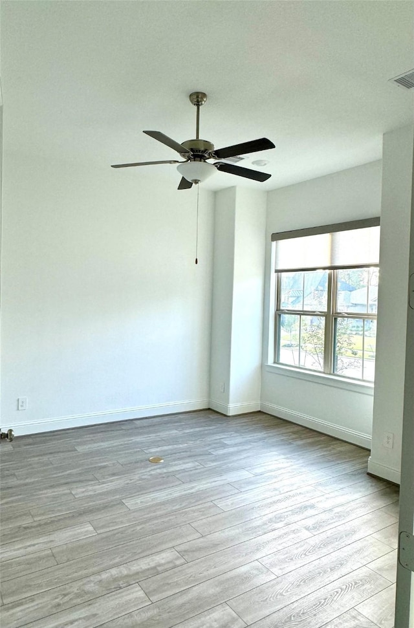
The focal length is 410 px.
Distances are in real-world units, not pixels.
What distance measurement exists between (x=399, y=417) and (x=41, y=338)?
3466 millimetres

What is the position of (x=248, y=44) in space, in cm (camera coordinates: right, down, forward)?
(23, -148, 227)

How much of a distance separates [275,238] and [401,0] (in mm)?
3301

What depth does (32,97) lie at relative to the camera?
115 inches

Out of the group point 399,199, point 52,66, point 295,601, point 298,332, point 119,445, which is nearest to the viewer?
point 295,601

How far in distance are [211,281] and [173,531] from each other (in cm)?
342

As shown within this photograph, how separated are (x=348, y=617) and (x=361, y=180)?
3654 millimetres

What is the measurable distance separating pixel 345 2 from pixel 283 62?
555 millimetres

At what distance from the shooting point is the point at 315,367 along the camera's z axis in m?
4.74

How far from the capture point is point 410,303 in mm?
878

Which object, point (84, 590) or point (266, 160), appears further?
point (266, 160)

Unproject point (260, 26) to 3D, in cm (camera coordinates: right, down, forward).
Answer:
(27, -147, 211)

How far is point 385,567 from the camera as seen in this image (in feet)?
7.38

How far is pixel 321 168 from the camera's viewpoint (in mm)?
4301

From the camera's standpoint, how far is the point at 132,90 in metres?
2.79

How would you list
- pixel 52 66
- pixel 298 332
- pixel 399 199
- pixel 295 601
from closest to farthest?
pixel 295 601 < pixel 52 66 < pixel 399 199 < pixel 298 332

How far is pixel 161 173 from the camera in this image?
4.65 meters

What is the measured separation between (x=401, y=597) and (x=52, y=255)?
13.7 ft

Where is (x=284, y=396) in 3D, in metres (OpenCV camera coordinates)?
(0.95, 1.02, 5.07)

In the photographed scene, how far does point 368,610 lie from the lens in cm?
193

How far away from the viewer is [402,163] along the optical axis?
3.31 metres

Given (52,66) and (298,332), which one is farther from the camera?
(298,332)
